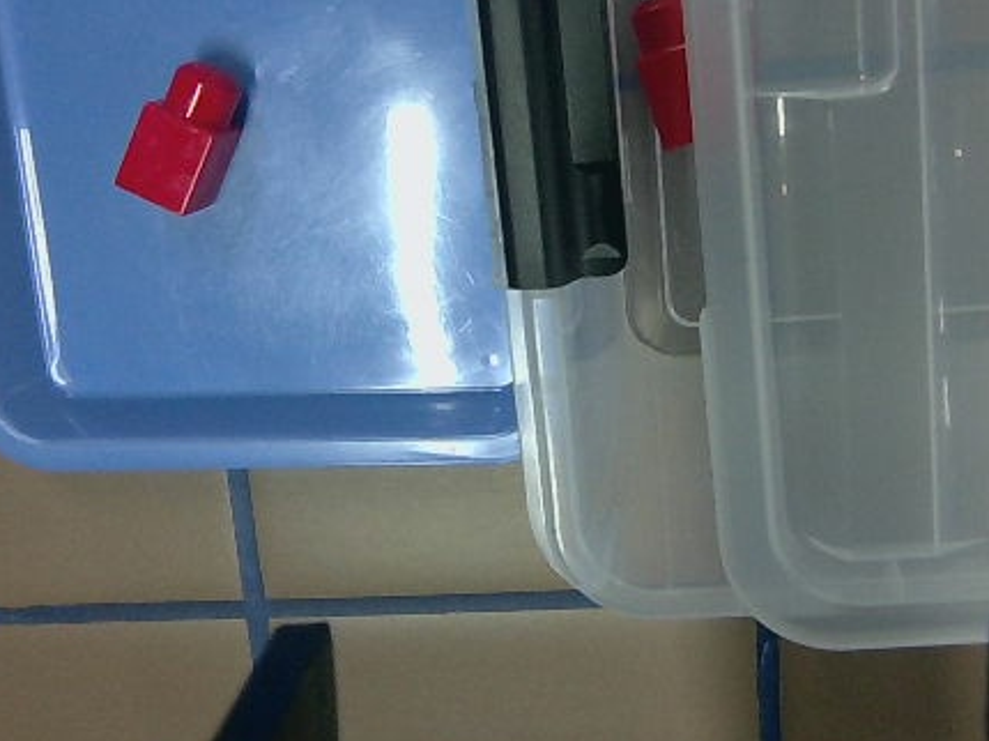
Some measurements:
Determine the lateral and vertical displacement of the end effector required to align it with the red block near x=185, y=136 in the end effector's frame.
left: 17 centimetres / up: 7 centimetres
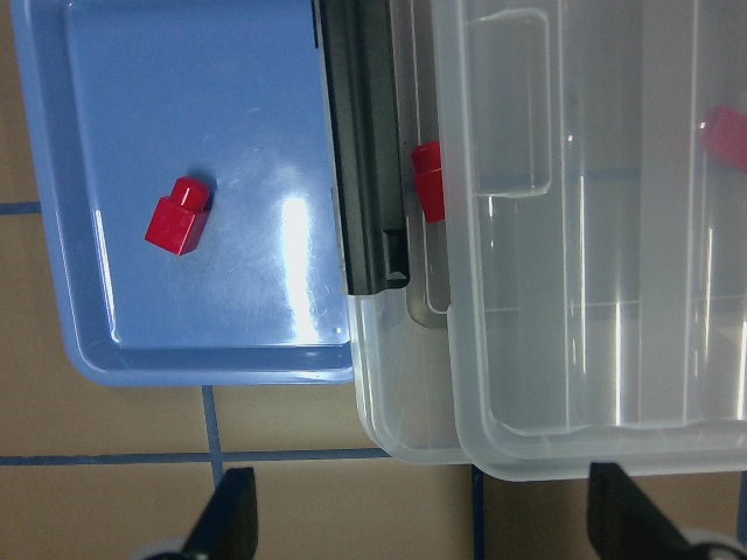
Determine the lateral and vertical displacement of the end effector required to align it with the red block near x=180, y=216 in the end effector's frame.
left: 17 centimetres / up: 8 centimetres
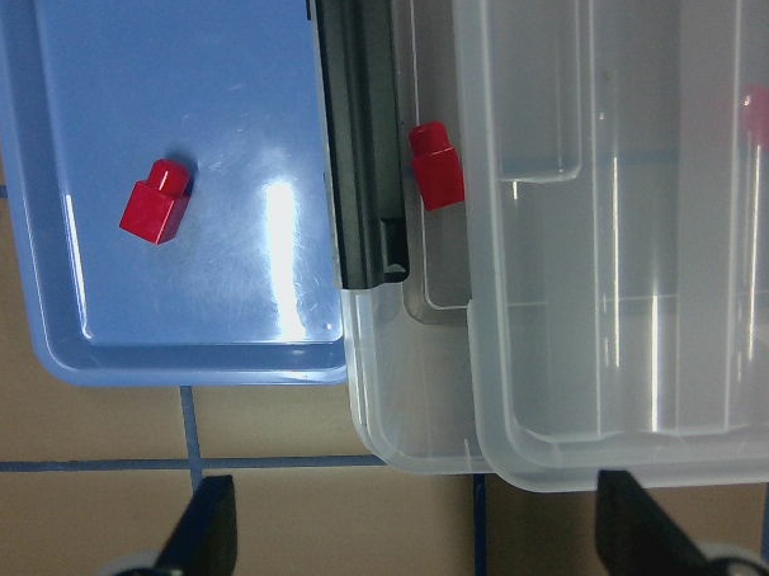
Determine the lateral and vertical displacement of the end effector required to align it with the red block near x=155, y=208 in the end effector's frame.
left: 16 centimetres / up: 7 centimetres
